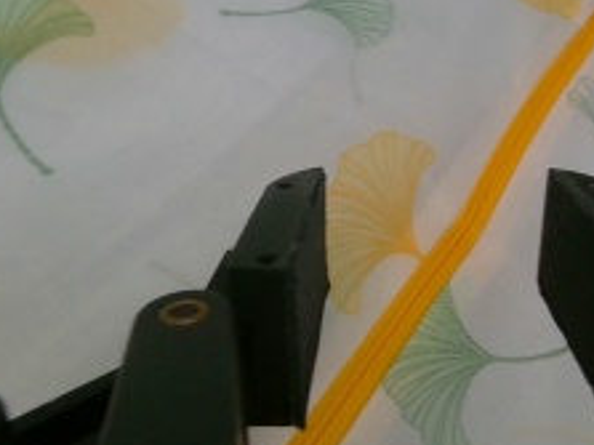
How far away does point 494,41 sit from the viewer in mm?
214

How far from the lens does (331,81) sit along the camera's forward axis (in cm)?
18.7

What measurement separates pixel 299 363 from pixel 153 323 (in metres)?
0.02

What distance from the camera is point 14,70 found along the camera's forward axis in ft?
0.54

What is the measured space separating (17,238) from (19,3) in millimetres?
69

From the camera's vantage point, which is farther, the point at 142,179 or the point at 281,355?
the point at 142,179

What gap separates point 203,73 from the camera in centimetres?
17.7

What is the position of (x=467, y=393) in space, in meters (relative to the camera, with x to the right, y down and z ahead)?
(0.049, 0.049, 0.161)

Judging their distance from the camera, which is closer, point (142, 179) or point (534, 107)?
point (142, 179)

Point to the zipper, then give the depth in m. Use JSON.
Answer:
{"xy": [480, 219], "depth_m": 0.183}

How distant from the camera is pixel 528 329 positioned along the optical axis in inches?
6.83

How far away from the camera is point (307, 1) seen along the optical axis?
198 mm

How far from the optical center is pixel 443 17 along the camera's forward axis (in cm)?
21.2

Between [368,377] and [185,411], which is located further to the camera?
[368,377]

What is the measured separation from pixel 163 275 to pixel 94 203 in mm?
26

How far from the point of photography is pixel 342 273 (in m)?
0.16

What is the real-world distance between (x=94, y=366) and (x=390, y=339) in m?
0.07

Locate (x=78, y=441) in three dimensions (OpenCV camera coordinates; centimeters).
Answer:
(-2.6, 2.6, 7.3)
